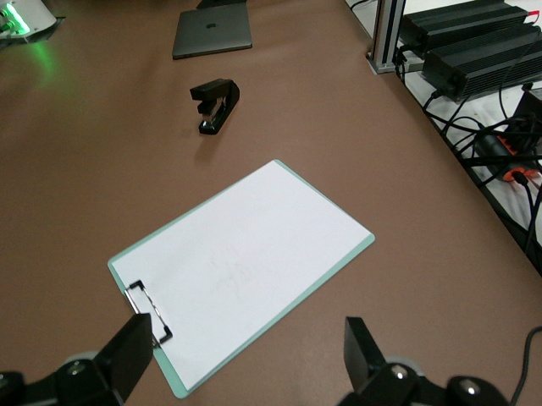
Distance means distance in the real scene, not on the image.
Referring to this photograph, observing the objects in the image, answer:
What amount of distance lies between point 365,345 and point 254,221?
1.207ft

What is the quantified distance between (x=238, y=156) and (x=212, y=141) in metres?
0.070

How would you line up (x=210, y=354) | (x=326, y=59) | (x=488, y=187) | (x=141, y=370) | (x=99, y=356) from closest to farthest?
(x=99, y=356) → (x=141, y=370) → (x=210, y=354) → (x=488, y=187) → (x=326, y=59)

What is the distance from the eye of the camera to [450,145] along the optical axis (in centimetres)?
56.2

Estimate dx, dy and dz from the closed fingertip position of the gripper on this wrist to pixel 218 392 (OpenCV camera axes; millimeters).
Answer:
(-47, 138, 178)

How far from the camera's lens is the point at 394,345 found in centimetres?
35.6

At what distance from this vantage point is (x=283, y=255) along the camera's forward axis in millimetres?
440

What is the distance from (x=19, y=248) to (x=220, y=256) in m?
0.315

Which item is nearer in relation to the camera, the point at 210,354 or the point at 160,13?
the point at 210,354

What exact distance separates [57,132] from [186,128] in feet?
0.935

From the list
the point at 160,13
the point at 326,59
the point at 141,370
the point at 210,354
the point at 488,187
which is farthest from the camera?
the point at 160,13

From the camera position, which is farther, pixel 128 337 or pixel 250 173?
pixel 250 173

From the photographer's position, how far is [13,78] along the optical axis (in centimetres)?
86.5

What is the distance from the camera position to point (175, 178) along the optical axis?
55.9 centimetres

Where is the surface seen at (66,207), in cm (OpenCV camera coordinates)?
(-34.1, 0.5, 53.7)

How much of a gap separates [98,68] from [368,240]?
2.718 ft

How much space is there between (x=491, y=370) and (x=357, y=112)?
46.7cm

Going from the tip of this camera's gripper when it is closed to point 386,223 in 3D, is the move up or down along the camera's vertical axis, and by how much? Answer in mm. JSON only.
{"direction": "up", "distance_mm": 33}

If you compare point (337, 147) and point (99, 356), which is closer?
point (99, 356)

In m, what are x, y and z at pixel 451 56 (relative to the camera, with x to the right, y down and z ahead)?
(0.353, -0.294, 0.642)

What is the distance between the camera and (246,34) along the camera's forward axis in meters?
0.888

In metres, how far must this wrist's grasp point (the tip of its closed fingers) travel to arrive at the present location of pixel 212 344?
0.237

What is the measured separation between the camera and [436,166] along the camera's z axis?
526 mm

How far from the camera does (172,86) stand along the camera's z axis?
76.1cm

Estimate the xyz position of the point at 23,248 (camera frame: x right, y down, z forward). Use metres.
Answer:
(-0.377, 0.066, 0.490)

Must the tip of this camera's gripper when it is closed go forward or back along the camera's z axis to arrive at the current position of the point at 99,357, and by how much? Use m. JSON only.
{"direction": "back", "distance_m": 0.049}

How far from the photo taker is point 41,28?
103.9 centimetres
